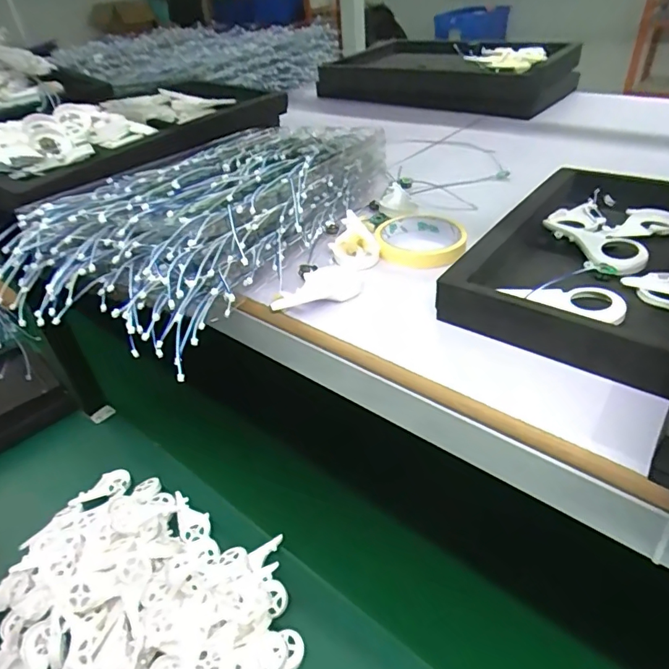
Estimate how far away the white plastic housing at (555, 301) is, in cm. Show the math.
Edges: (497, 289), (620, 324)
Actual size ≈ 9.7 cm
Size in pixels = sqrt((620 - 497)^2 + (324 - 289)^2) = 128 px
Focal length ≈ 490 px
Depth = focal length * actual size / size in pixels = 490 * 9.7 / 128 = 37.1 cm
